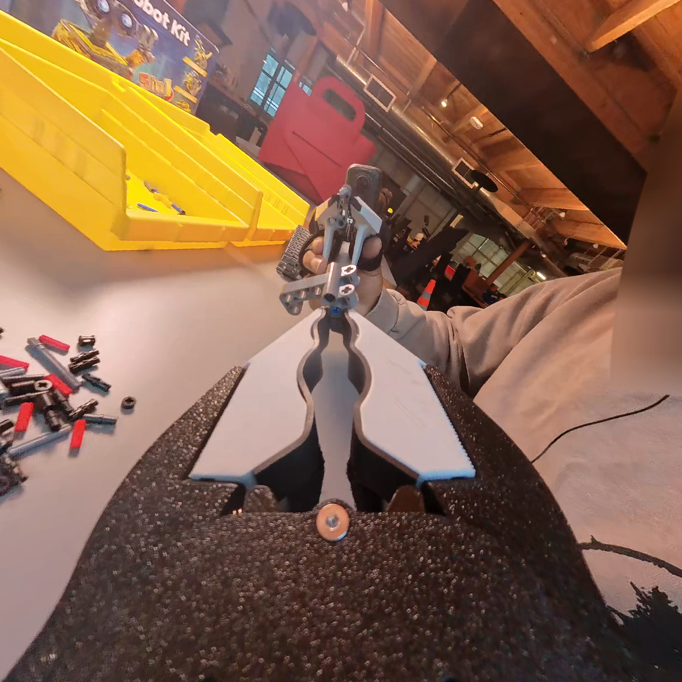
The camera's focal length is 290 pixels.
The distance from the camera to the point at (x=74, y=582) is 0.117 meters.
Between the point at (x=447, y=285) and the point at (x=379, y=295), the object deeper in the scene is the point at (x=447, y=285).
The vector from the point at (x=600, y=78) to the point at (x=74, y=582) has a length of 4.837 meters.
